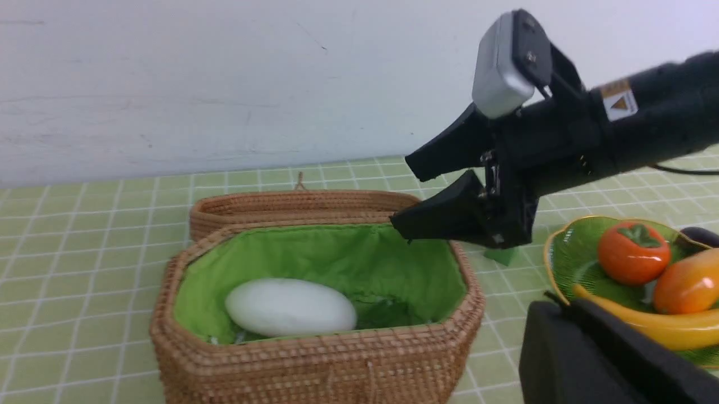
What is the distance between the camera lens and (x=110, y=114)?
0.662 m

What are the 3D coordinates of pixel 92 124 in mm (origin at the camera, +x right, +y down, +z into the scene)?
(-345, -100, 665)

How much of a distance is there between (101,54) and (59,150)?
15.0 cm

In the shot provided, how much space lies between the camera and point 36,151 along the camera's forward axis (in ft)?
2.199

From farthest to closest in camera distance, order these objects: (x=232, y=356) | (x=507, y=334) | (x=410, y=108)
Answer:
(x=410, y=108), (x=507, y=334), (x=232, y=356)

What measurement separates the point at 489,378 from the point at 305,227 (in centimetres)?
22.6

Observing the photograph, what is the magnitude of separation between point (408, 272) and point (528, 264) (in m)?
0.189

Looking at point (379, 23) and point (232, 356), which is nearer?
point (232, 356)

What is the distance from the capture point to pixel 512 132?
324 mm

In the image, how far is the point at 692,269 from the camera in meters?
0.528

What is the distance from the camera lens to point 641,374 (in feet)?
0.285

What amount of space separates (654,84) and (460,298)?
0.721 ft

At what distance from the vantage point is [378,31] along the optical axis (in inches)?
26.74

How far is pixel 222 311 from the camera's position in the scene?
0.479 metres

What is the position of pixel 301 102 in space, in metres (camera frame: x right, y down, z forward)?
(-0.081, -0.139, 0.710)

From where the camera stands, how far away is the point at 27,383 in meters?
0.460

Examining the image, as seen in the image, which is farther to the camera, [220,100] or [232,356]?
[220,100]

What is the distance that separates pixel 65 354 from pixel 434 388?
1.145 ft

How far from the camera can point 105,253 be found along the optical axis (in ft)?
1.972

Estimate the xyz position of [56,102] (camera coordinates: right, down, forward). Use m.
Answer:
(-0.376, -0.124, 0.640)

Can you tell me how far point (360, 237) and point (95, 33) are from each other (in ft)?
1.309

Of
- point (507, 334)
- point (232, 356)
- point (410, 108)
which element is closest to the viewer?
point (232, 356)

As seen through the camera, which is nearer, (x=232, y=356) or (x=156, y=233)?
(x=232, y=356)
